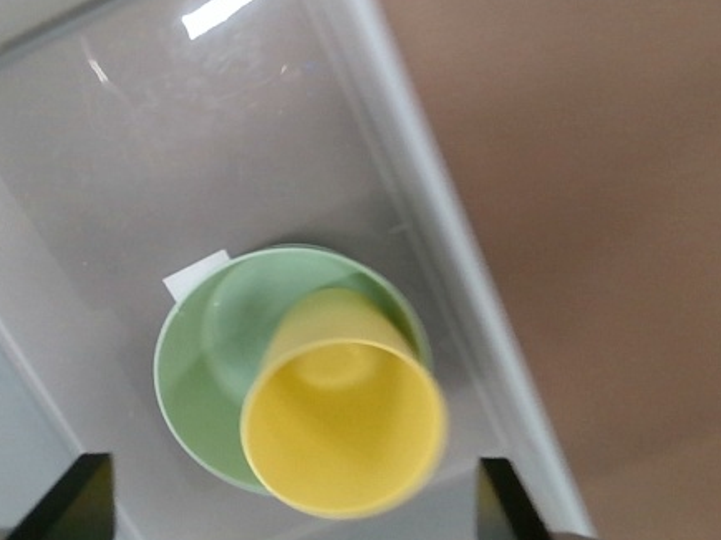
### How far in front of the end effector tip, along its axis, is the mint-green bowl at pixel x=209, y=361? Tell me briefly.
Approximately 16.3 cm.

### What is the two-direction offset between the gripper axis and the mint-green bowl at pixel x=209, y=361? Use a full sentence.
It's 5.6 cm to the left and 2.1 cm down in the gripper's frame.

